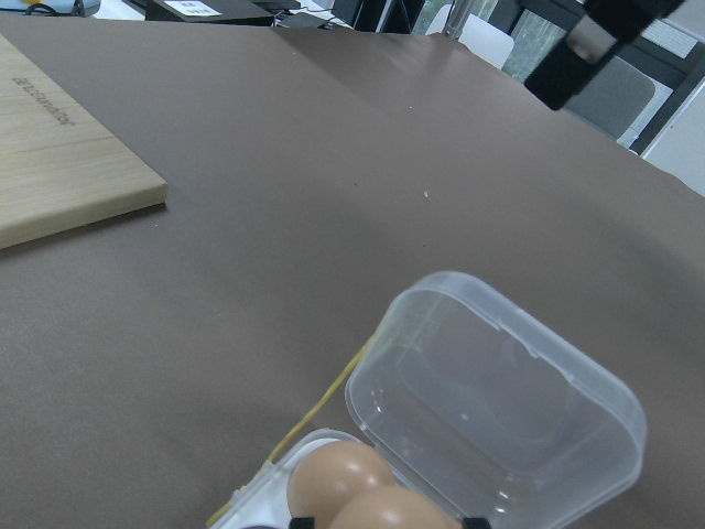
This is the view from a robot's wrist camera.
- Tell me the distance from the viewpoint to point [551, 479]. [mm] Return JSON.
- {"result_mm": 218}
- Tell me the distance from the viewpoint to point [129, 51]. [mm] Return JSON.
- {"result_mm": 538}
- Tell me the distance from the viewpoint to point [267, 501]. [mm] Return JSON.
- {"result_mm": 209}
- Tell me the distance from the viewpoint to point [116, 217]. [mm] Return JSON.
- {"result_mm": 345}
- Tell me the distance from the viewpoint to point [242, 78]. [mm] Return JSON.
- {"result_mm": 594}
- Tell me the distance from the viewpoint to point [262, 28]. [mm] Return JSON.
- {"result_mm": 757}
